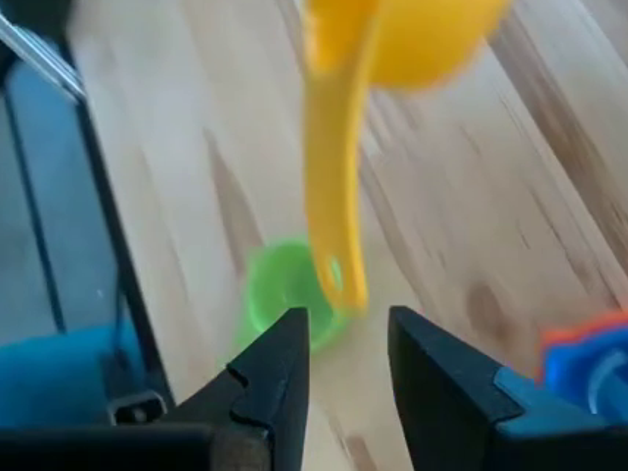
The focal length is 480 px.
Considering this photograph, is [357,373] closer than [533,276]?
No

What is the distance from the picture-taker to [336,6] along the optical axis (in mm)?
117

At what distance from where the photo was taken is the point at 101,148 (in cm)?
44.1

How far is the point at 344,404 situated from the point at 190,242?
0.562 feet

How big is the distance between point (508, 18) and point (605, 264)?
13.6cm

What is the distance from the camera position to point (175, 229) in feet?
1.25

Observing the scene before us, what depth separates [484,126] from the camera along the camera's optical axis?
0.26m

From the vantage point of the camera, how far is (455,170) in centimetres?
26.3

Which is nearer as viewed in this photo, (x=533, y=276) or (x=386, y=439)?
(x=533, y=276)

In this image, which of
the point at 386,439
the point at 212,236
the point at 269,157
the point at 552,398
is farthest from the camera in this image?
the point at 212,236

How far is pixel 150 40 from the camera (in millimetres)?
411

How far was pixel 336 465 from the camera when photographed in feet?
0.96

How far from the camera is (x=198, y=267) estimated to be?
36.5 centimetres

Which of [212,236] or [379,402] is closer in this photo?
[379,402]

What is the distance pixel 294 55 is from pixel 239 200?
0.352 feet

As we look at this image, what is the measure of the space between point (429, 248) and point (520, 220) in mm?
50

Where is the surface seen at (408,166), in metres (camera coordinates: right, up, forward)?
(0.055, 0.040, 0.278)

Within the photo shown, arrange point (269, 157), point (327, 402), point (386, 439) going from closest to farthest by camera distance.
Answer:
point (386, 439)
point (327, 402)
point (269, 157)

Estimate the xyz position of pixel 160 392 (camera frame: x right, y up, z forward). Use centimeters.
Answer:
(-12.0, -12.3, 36.7)

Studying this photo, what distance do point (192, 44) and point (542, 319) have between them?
322 mm

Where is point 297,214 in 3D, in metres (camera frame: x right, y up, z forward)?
(-0.012, 0.014, 0.318)

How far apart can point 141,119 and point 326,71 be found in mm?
332

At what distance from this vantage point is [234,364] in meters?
0.07
